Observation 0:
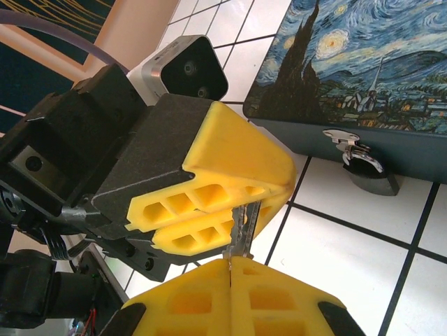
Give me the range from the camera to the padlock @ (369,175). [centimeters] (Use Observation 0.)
18.5 cm
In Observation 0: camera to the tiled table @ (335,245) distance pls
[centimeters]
21.4 cm
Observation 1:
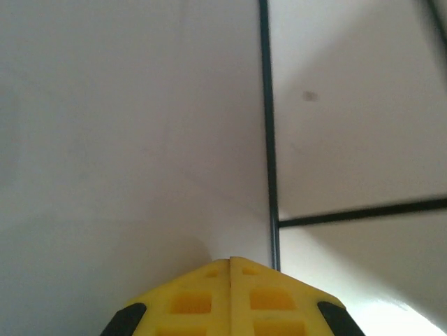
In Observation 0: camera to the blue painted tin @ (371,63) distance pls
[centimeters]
15.9 cm
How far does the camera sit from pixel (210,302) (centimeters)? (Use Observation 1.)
6.8 cm
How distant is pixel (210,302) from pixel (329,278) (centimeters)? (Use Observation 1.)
5.3 cm
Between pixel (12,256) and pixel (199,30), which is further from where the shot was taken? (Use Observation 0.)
pixel (199,30)
